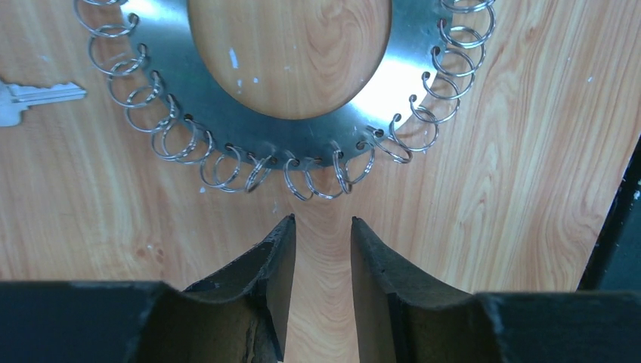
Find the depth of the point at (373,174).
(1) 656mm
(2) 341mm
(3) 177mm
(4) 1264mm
3
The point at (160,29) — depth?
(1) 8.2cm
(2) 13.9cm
2
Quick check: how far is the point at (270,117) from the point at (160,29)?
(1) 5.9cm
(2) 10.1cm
1
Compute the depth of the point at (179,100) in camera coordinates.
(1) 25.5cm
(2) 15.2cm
2
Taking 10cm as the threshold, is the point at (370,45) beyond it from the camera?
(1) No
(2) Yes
2
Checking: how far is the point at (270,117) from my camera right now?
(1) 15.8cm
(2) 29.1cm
1
